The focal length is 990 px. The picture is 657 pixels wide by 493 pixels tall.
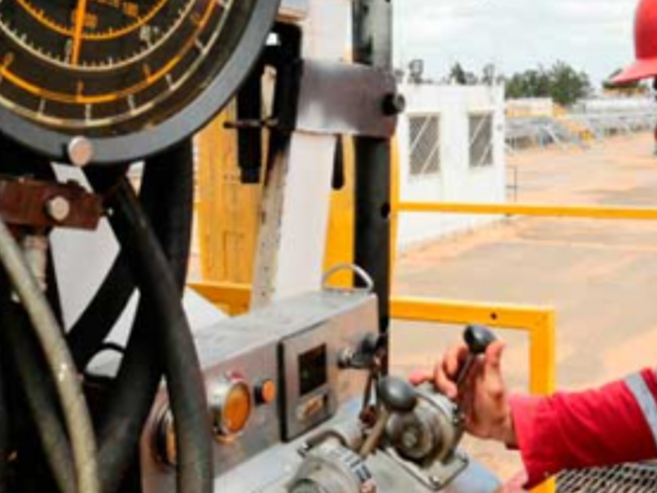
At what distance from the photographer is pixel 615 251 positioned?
11678 millimetres

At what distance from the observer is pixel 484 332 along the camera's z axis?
5.76 feet

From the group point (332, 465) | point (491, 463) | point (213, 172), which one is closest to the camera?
point (332, 465)

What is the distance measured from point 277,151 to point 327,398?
436 mm

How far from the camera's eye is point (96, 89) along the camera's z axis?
1.09m

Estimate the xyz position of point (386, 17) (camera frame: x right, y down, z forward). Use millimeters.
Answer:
(115, -452, 1921)

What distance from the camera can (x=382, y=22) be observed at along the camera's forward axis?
6.28ft

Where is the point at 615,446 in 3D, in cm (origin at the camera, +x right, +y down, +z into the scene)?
(59, 41, 209)

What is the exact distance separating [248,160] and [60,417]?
872 millimetres

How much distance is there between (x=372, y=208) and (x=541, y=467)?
2.23 ft

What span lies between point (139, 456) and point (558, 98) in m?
73.1

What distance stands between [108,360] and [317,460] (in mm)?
307

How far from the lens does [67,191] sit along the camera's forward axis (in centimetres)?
103

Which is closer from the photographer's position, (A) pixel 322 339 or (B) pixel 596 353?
(A) pixel 322 339

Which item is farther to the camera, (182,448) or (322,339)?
(322,339)

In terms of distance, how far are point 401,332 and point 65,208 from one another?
7011 millimetres

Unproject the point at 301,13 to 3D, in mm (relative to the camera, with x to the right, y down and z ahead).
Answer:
(-47, -399, 1663)

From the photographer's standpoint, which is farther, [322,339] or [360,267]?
[360,267]

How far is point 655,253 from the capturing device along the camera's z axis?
37.7ft

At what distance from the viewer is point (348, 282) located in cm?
198

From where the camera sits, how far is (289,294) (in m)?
1.82

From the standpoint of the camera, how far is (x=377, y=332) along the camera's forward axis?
1697mm

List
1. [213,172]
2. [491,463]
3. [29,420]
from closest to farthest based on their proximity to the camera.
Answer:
1. [29,420]
2. [491,463]
3. [213,172]
